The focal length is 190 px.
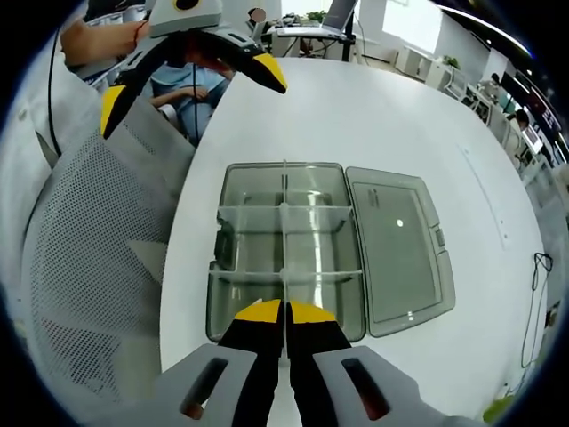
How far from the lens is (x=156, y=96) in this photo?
702 millimetres

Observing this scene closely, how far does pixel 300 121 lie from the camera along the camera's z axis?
287 mm

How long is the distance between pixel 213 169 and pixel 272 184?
9.7cm

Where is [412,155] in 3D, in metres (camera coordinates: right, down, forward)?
(0.217, -0.106, 0.256)

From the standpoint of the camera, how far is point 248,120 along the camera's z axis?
0.292 meters

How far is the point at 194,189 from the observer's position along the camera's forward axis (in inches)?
8.82

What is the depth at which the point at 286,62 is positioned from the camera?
0.469 meters

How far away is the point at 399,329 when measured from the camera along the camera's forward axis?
113 mm

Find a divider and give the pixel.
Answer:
[284, 245]

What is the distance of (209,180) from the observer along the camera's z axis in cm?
23.0

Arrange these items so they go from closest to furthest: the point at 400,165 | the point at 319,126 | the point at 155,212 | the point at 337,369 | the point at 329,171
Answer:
1. the point at 337,369
2. the point at 329,171
3. the point at 155,212
4. the point at 400,165
5. the point at 319,126

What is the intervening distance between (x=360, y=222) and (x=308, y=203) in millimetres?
66

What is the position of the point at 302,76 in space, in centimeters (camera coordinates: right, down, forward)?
(4.7, -37.9, 39.9)

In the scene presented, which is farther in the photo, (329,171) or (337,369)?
(329,171)

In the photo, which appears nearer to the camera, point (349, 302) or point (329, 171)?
point (349, 302)

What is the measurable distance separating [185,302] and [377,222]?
0.209m

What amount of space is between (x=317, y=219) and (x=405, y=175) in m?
0.130

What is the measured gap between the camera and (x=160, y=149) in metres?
0.209
